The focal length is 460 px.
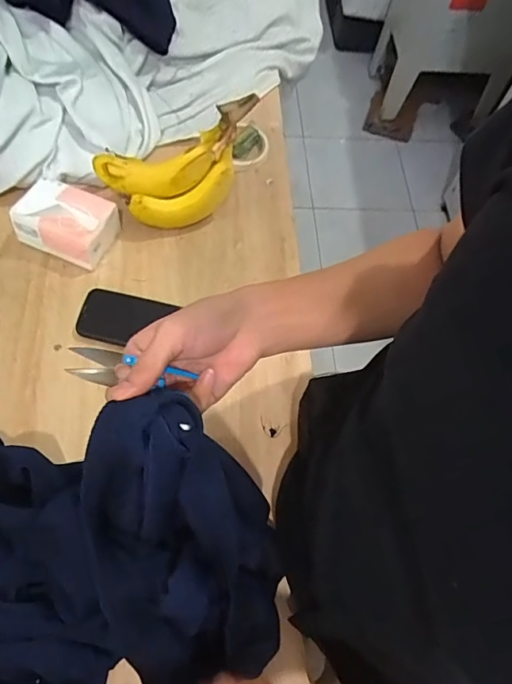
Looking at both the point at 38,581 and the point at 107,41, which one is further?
the point at 107,41

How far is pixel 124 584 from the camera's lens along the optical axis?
0.354 m

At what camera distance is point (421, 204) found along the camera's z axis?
215.7 centimetres

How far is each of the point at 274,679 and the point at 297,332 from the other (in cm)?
35.6

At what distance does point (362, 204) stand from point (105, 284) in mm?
1666

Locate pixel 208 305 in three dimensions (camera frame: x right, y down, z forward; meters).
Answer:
(-0.042, -0.022, 0.383)

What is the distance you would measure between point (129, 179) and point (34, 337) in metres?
0.258

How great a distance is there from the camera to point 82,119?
74.3cm

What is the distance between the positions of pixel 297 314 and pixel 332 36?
2441 mm

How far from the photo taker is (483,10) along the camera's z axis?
6.575 ft

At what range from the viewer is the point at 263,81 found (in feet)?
3.103

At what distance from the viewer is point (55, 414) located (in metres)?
0.536

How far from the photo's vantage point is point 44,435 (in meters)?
0.525

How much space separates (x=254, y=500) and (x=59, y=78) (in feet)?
2.156

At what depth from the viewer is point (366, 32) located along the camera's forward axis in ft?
8.190

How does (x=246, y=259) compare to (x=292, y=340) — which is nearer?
(x=292, y=340)

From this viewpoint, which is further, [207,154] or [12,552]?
[207,154]

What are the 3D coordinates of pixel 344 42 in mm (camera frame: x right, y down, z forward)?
(376, -1298, 2524)

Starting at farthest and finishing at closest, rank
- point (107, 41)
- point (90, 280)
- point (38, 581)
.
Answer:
point (107, 41)
point (90, 280)
point (38, 581)

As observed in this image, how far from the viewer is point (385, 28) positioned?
8.142 feet

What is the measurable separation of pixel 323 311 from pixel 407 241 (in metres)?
0.113

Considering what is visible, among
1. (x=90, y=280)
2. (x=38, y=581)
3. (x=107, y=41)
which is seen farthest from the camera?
(x=107, y=41)

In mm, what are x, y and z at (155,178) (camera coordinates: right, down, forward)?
(-146, -211, 693)
